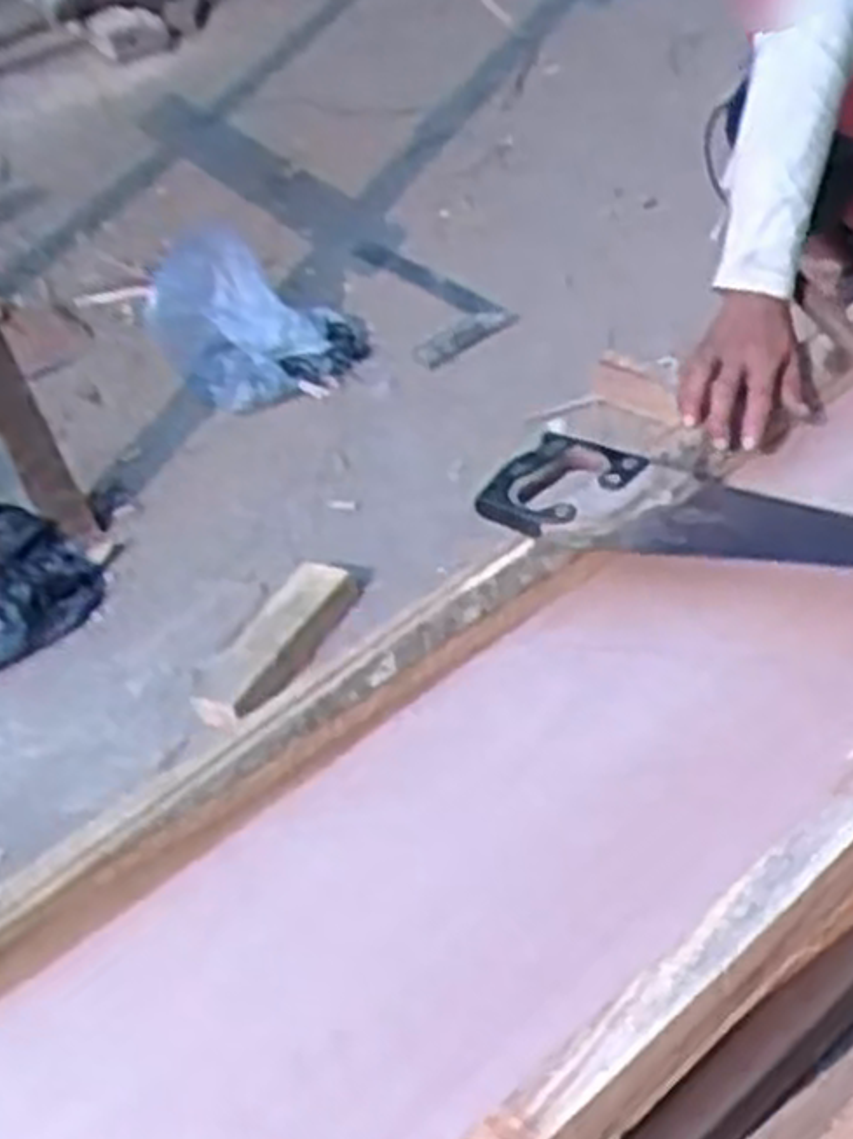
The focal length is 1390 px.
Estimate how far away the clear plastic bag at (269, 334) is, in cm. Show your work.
Opposite edges: (160, 262), (339, 384)
Real size ~ 28.4 cm
Size in the image = sqrt((339 - 160)**2 + (384 - 262)**2) = 217 px
Depth = focal length * real size / size in the image = 1390 * 28.4 / 217 = 181.9 cm
